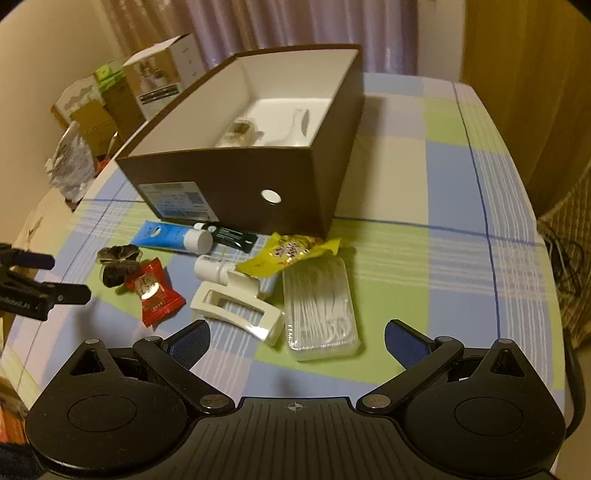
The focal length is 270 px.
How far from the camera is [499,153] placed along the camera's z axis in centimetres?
32.4

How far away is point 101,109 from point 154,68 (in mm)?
750

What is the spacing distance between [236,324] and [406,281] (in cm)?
16.1

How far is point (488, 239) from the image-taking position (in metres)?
0.253

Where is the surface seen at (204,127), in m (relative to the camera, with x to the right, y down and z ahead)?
(-0.148, -0.213, 0.406)

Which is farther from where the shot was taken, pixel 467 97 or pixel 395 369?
pixel 467 97

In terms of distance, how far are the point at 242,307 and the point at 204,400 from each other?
204 millimetres

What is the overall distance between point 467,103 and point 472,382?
583 millimetres

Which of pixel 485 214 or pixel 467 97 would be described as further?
pixel 467 97

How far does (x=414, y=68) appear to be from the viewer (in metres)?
1.096

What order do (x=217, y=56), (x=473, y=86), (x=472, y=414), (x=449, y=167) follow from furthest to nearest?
1. (x=217, y=56)
2. (x=473, y=86)
3. (x=449, y=167)
4. (x=472, y=414)

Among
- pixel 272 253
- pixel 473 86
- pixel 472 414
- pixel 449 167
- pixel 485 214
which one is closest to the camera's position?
pixel 472 414

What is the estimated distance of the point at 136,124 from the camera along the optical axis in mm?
1076

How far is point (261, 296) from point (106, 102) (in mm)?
1208

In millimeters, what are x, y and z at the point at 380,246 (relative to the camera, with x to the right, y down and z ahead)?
(89, -10, 276)

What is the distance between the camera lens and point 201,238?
29.3cm

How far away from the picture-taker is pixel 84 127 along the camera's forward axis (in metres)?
0.905

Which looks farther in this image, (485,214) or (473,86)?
(473,86)

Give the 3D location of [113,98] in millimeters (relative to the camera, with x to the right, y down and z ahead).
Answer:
(-803, -701, 880)

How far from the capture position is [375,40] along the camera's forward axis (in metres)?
1.039

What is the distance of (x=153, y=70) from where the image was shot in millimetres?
427

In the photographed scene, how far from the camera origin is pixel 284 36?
1130 mm

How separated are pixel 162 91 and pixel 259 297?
0.522 metres
